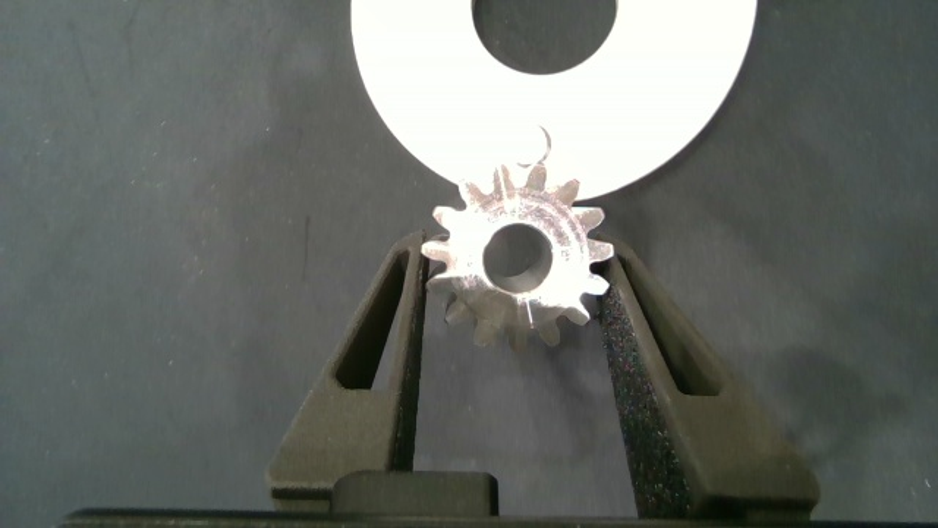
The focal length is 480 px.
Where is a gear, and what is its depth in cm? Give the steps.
Position in the image: (516, 299)
Endpoints: (446, 265), (612, 245)
Apparent span = √((612 − 446)² + (265 − 245)²) = 167 px
Actual span ≈ 3.7 cm
Distance = focal length × actual span ÷ apparent span = 480 × 3.7 ÷ 167 = 10.6 cm
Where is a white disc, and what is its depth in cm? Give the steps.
Position in the image: (623, 109)
Endpoints: (373, 99), (721, 99)
Apparent span = 721 − 373 = 348 px
Actual span ≈ 12.6 cm
Distance = focal length × actual span ÷ apparent span = 480 × 12.6 ÷ 348 = 17.4 cm
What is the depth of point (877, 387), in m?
0.17
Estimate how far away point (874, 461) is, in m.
0.17
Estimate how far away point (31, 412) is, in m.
0.21
